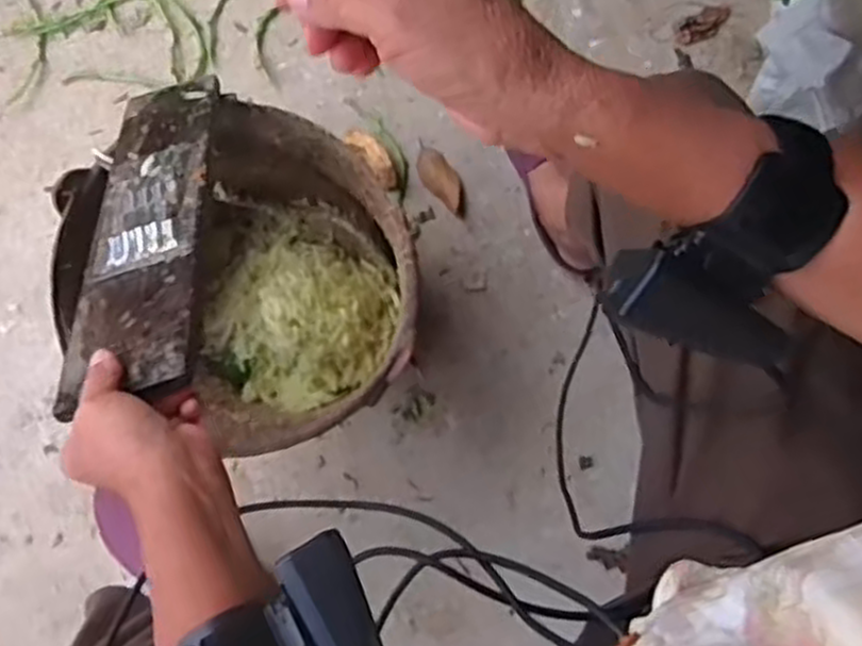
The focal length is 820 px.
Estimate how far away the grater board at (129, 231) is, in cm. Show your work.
Edge pixels: (203, 78), (135, 395)
Physical span ≈ 24.4 cm
Span in the image = √((203 - 135)² + (395 - 78)²) = 324 px
Depth = focal length · physical span / span in the image = 820 · 24.4 / 324 = 61.8 cm
